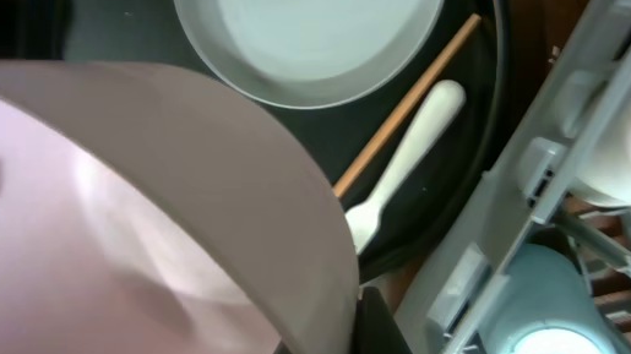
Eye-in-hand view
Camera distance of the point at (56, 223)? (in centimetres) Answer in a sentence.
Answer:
Its depth is about 13.0 cm.
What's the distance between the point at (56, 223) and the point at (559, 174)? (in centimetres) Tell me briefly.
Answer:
Estimated: 20.1 cm.
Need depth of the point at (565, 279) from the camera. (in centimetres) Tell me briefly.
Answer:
About 22.2 cm from the camera.
